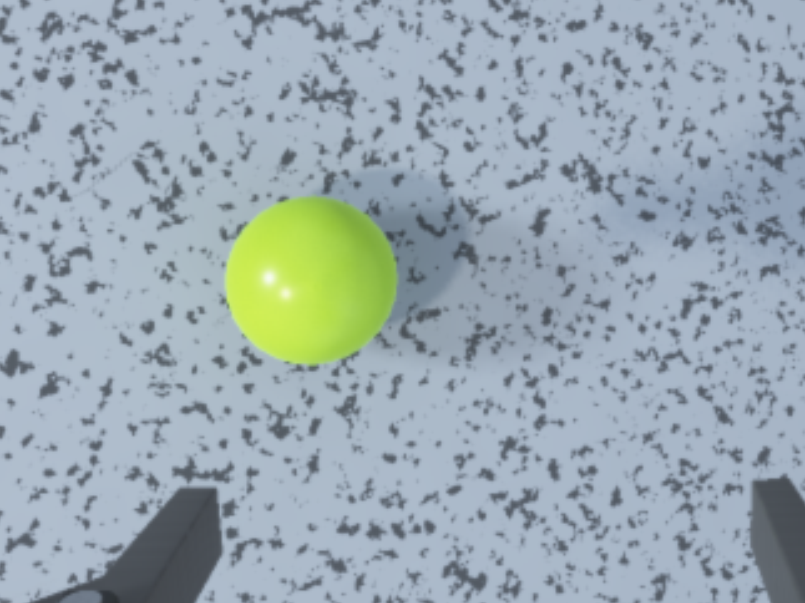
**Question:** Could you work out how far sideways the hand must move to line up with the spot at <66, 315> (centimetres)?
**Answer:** left by 11.6 centimetres

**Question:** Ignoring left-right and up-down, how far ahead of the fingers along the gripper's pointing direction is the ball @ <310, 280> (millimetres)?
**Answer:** ~101 millimetres

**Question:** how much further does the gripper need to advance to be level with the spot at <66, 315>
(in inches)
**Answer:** ~4.9 inches

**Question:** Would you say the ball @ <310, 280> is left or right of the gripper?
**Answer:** left

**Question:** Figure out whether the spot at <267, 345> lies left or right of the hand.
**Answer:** left

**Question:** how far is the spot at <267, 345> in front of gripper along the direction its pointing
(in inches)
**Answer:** ~4.2 inches

